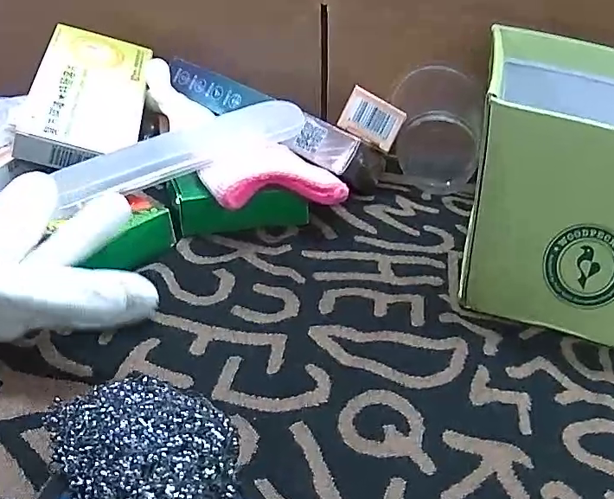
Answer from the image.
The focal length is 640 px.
Q: How far into the scene is the surface at (402,36), counting from the camera (meters)? Number only.
A: 0.385
Q: The surface at (395,380) and the surface at (425,57): distance (meters)? Number only.
A: 0.239
Q: the surface at (252,260) vs the surface at (395,380), which is further away
A: surface at (252,260)
Q: Tell me the distance from the camera to the surface at (425,57). Answer in meters. Number only.
A: 0.388
Q: Checking: how far is the surface at (310,137) from the surface at (372,83) (meters)? Number only.
A: 0.094
